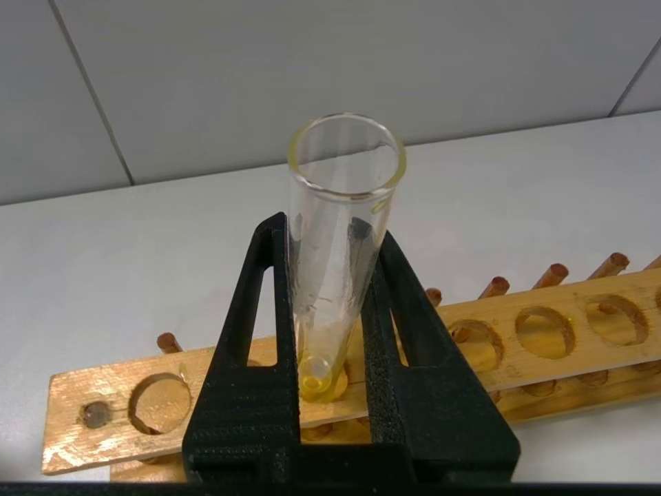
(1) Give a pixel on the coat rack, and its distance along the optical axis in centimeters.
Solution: No coat rack in view, so I can't say.
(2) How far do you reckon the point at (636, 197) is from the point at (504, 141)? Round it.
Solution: 10 centimeters
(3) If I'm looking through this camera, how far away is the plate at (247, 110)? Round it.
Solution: I don't see any plate in this image.
